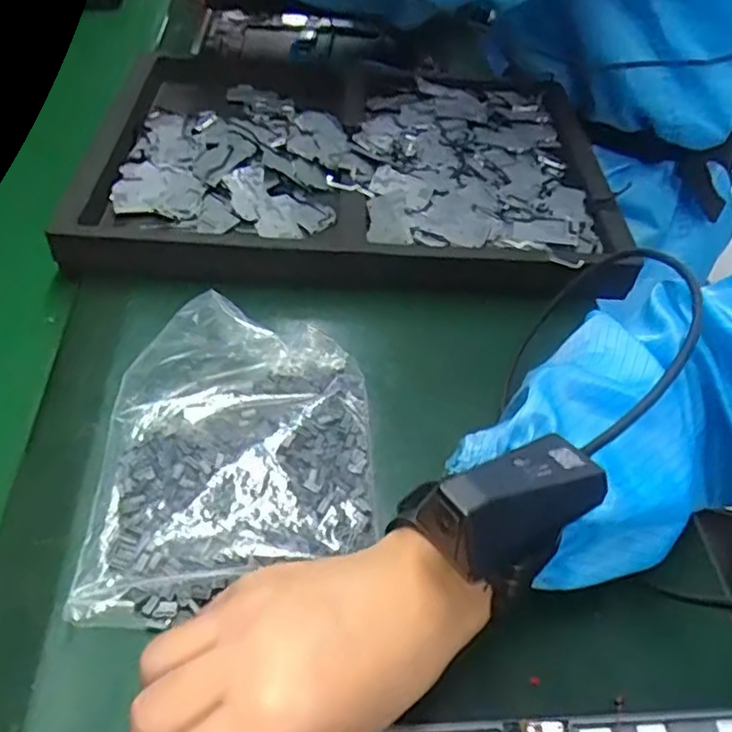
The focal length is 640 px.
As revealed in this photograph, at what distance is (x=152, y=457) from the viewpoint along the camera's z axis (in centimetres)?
36.9

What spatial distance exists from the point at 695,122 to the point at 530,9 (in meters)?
0.205

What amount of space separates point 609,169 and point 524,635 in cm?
57.9

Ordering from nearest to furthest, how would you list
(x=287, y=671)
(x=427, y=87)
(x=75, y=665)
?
1. (x=287, y=671)
2. (x=75, y=665)
3. (x=427, y=87)

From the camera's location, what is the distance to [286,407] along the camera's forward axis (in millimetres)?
389

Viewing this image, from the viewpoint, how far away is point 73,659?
29.8cm

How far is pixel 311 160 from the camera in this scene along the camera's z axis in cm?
54.7

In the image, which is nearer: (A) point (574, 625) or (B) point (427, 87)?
(A) point (574, 625)

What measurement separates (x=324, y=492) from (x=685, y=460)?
184 mm

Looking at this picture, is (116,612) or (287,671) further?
(116,612)

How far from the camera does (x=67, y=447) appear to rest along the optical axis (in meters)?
0.372

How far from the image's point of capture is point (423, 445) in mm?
405

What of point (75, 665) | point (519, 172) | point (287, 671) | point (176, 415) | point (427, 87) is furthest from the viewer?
point (427, 87)

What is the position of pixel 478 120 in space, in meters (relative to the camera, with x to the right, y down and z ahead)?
(0.108, -0.235, 0.610)

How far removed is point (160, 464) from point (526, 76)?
54.0cm

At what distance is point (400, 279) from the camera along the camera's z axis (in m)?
0.472

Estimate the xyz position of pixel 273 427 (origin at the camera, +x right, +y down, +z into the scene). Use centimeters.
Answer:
(-5.5, 3.6, 37.7)

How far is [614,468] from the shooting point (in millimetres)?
276

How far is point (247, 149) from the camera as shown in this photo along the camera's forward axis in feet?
1.720

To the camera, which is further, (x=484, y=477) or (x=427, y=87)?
(x=427, y=87)

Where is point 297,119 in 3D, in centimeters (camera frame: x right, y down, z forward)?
(-6.4, -23.0, 59.1)

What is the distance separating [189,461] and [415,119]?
0.394m

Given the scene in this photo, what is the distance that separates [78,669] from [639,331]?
321mm
